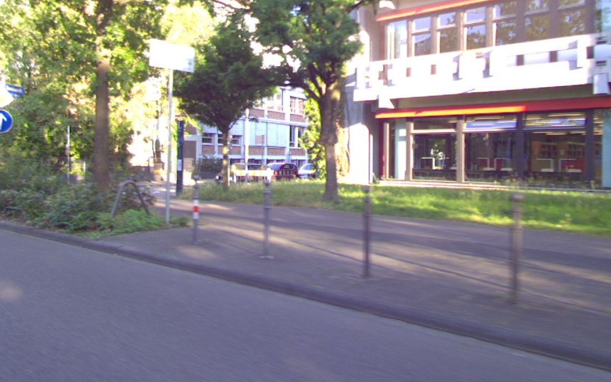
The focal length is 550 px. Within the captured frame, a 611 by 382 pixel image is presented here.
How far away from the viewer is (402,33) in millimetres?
23978

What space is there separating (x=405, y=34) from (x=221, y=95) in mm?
10281

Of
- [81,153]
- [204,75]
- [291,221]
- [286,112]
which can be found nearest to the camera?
[291,221]

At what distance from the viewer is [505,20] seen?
20.5 metres

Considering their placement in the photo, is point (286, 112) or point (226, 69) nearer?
point (226, 69)

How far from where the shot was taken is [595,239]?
30.8 ft

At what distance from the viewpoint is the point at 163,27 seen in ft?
50.1

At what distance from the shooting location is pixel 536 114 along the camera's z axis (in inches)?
798

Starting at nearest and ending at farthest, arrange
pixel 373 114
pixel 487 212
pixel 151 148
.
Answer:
pixel 487 212, pixel 373 114, pixel 151 148

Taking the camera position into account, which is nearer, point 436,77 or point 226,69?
point 226,69

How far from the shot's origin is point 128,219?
1054 centimetres

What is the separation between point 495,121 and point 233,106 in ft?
46.1

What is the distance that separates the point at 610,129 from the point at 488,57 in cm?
476

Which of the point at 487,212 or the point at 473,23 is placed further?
the point at 473,23

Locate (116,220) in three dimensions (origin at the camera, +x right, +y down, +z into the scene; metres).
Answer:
(-3.47, 0.51, 10.21)

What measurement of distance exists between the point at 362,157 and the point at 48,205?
51.9 feet

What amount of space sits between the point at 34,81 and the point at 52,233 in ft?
78.1

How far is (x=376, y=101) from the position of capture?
2518 centimetres

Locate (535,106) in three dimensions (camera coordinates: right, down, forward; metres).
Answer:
(8.30, -2.97, 19.69)

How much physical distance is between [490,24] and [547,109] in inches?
157

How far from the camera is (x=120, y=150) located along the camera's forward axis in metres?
36.0

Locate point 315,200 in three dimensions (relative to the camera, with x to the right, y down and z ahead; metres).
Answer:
(0.28, 0.24, 15.21)

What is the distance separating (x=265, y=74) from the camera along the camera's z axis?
1456cm
